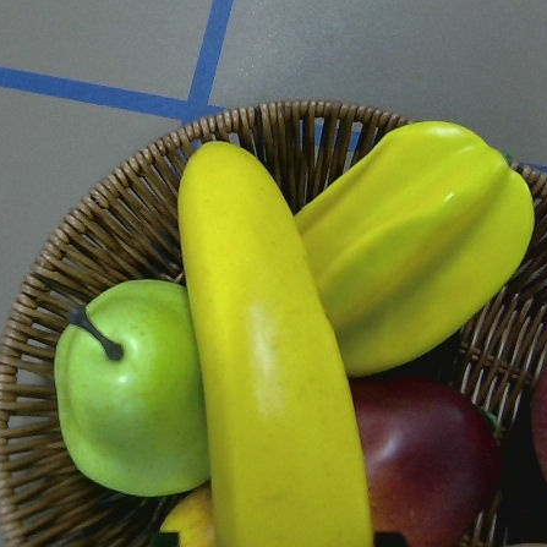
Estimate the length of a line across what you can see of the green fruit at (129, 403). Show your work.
Real size: about 6.8 cm
Edges: (118, 284), (139, 495)
Size in pixels = sqrt((139 - 118)^2 + (495 - 284)^2) = 212 px
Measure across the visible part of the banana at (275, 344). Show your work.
Real size: about 3.6 cm
Edges: (200, 354), (334, 338)
Size in pixels = sqrt((334 - 200)^2 + (354 - 338)^2) = 135 px
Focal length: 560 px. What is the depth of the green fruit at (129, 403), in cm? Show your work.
Depth = focal length * real size / size in pixels = 560 * 6.8 / 212 = 18.0 cm
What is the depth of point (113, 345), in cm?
16.3
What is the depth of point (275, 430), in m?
0.136
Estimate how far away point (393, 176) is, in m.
0.183
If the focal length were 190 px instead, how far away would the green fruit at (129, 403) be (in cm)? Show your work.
Depth = focal length * real size / size in pixels = 190 * 6.8 / 212 = 6.1 cm
